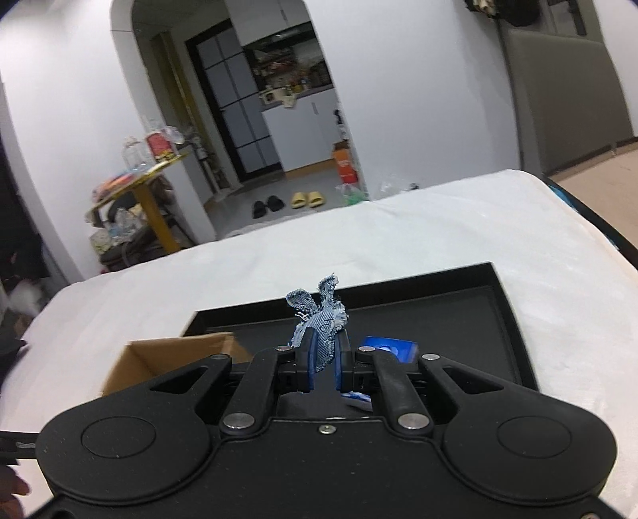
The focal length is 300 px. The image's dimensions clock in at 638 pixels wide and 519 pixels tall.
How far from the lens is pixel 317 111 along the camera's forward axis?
228.4 centimetres

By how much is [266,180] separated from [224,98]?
104.2 cm

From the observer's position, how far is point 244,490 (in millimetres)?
37

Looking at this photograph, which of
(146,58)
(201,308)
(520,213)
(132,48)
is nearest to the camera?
(520,213)

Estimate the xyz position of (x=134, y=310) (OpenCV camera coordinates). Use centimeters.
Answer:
(-42.8, 10.7, 55.8)

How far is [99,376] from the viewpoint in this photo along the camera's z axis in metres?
0.39

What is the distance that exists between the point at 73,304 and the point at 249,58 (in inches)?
106.93

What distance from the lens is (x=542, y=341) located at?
219mm

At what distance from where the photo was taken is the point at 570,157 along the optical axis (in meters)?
0.46

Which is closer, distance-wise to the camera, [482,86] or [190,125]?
[482,86]

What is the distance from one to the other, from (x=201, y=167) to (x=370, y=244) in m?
2.86

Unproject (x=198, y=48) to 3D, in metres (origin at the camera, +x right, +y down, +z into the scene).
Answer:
(-1.371, -2.289, 2.350)

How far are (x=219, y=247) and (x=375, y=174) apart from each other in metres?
0.99

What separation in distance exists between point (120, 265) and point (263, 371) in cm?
161.7

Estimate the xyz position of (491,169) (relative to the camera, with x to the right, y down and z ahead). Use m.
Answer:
(0.861, -0.491, 1.336)

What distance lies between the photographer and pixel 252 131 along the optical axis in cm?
286.5

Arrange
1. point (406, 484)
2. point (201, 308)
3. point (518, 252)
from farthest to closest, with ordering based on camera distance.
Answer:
point (201, 308) > point (518, 252) > point (406, 484)

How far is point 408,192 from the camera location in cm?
59.6

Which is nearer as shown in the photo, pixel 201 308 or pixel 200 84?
pixel 201 308

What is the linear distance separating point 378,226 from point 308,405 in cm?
35.2

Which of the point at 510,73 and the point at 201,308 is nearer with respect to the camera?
the point at 201,308

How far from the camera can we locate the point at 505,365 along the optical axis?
0.22m

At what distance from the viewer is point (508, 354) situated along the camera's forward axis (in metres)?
0.23
